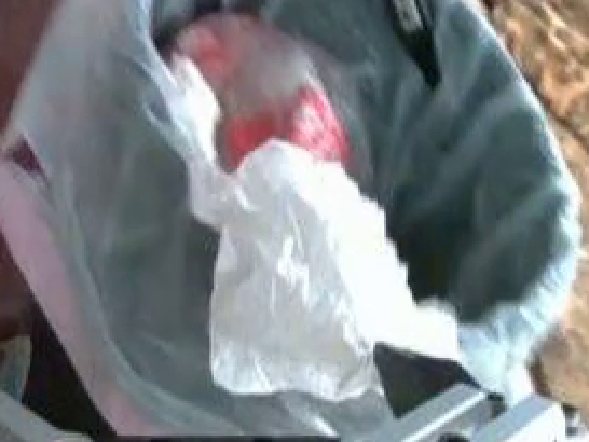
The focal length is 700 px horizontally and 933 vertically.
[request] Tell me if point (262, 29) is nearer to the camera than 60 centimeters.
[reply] Yes.
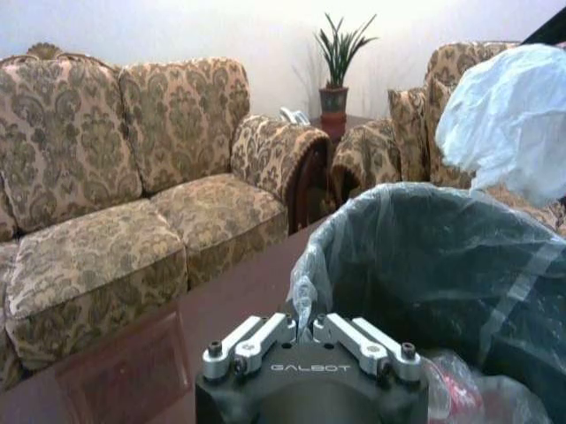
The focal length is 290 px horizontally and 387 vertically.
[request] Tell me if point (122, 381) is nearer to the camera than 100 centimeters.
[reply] Yes.
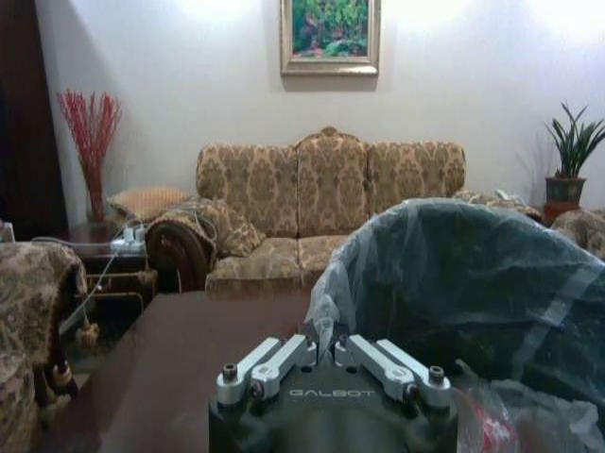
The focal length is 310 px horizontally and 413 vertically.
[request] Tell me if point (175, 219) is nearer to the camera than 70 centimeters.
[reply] No.
